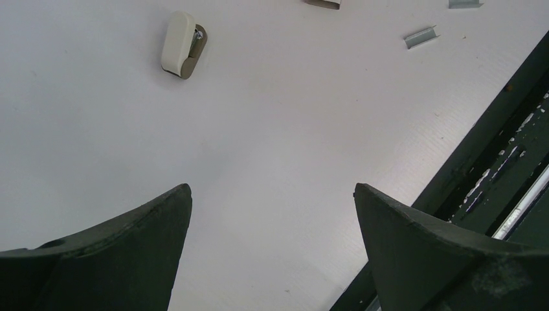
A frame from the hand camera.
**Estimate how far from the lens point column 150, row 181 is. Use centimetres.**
Approximately 33 centimetres.

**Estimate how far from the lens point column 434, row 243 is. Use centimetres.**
Approximately 8 centimetres.

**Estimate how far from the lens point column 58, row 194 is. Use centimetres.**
Approximately 33 centimetres.

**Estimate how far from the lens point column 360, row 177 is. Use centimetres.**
Approximately 32 centimetres.

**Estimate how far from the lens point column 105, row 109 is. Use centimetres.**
Approximately 33 centimetres.

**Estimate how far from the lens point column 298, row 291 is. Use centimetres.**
Approximately 31 centimetres.

